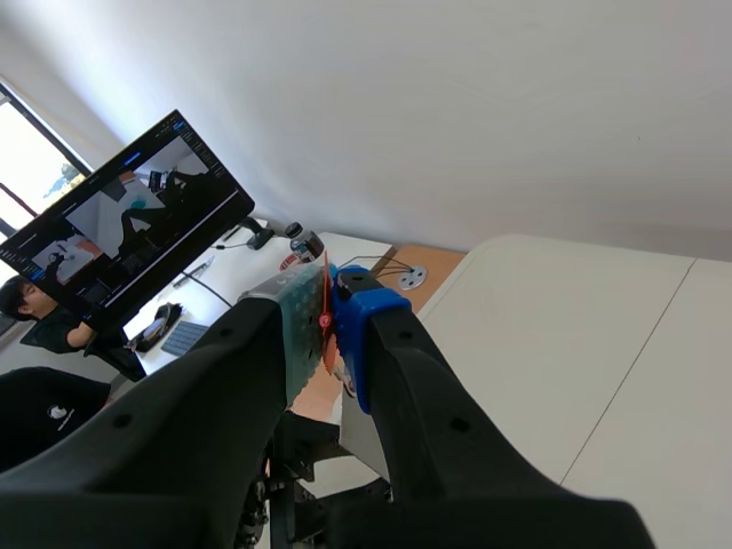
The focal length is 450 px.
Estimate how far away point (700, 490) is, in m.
0.319
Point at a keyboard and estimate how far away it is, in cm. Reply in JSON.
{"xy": [178, 336], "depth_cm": 144.5}
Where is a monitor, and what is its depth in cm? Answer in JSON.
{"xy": [116, 239], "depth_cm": 127.2}
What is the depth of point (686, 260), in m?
0.452
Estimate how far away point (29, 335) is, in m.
2.371
